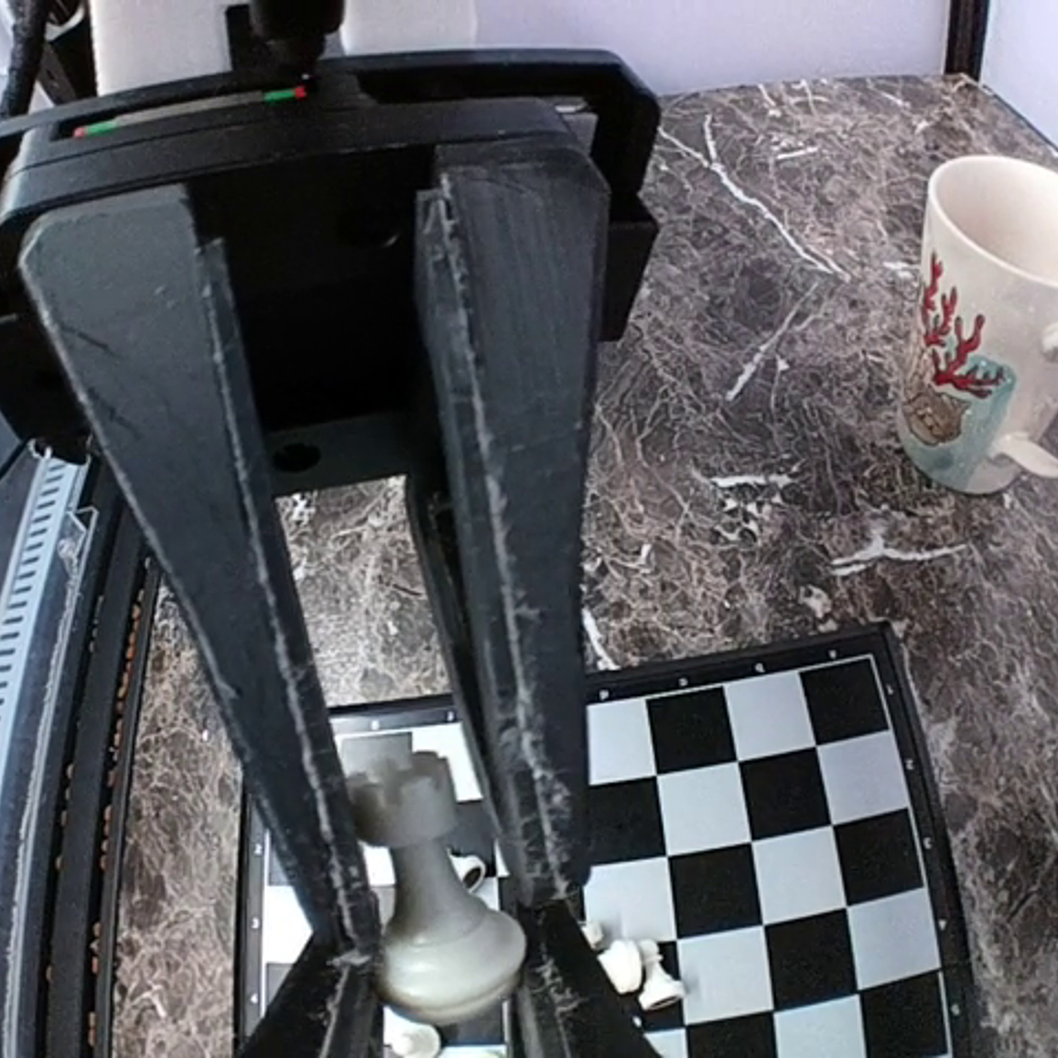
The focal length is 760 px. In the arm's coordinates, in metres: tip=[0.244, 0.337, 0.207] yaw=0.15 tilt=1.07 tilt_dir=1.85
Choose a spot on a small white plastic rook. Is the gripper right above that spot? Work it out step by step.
Small white plastic rook: at (455, 953)
Going straight down, the gripper lands at: (445, 914)
Error right in the picture ≈ 0.005 m
Error up in the picture ≈ -0.006 m
Picture right, in the arm's axes = (cos(yaw), sin(yaw)) = (cos(0.15), sin(0.15)) = (0.989, 0.149)
Picture up, in the arm's axes = (-sin(yaw), cos(yaw)) = (-0.149, 0.989)
Move = error right × picture right + error up × picture up = 0.005 × (0.989, 0.149) + (-0.006) × (-0.149, 0.989) = (0.006, -0.005) m
Target = tip + move = (0.244, 0.337) + (0.006, -0.005) = (0.250, 0.332) m
Distance to move = √(0.006² + (-0.005)²) = 0.008 m
Lined up (within 0.02 m)? 0.008 < 0.02, so yes
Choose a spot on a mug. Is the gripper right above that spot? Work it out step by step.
Mug: at (1028, 254)
Going straight down, the gripper lands at: (445, 914)
Error right in the picture ≈ 0.253 m
Error up in the picture ≈ 0.241 m
Picture right, in the arm's axes = (cos(yaw), sin(yaw)) = (cos(0.15), sin(0.15)) = (0.989, 0.149)
Picture up, in the arm's axes = (-sin(yaw), cos(yaw)) = (-0.149, 0.989)
Move = error right × picture right + error up × picture up = 0.253 × (0.989, 0.149) + 0.241 × (-0.149, 0.989) = (0.214, 0.276) m
Target = tip + move = (0.244, 0.337) + (0.214, 0.276) = (0.458, 0.613) m
Distance to move = √(0.214² + 0.276²) = 0.349 m
Lined up (within 0.02 m)? 0.349 ≥ 0.02, so no
